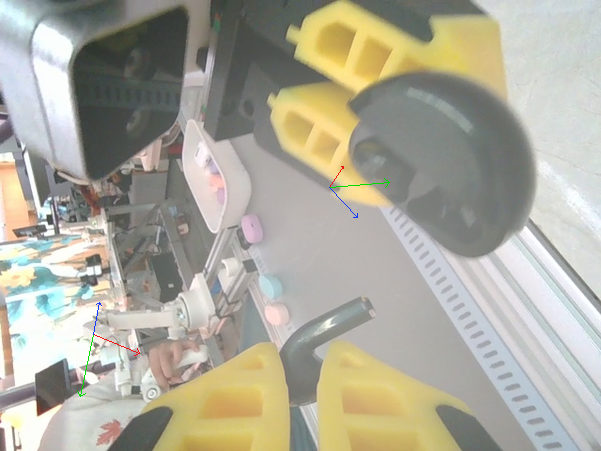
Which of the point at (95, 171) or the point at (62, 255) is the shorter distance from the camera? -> The point at (95, 171)
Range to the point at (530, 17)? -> 29.5 cm
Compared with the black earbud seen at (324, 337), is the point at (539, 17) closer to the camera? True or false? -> False
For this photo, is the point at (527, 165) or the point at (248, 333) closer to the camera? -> The point at (527, 165)
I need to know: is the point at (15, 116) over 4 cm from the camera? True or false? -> True
